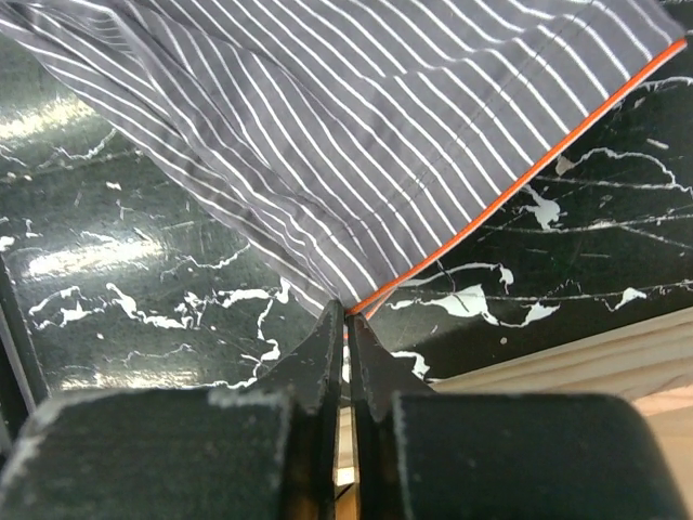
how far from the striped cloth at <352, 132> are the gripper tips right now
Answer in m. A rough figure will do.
0.07
